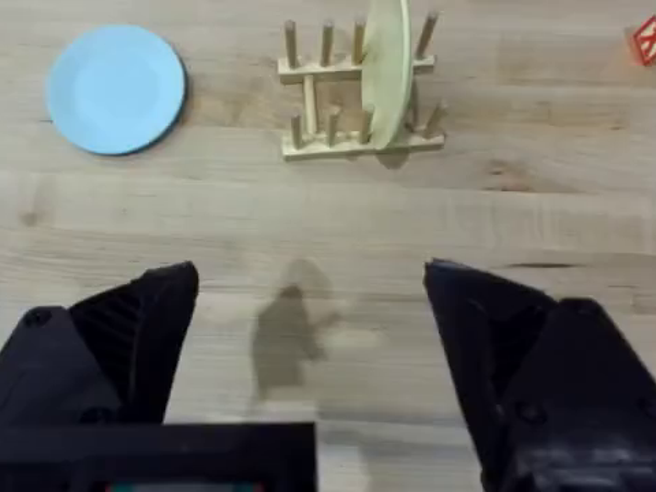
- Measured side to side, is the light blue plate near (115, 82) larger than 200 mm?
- Nope
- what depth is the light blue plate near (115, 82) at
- 417 mm
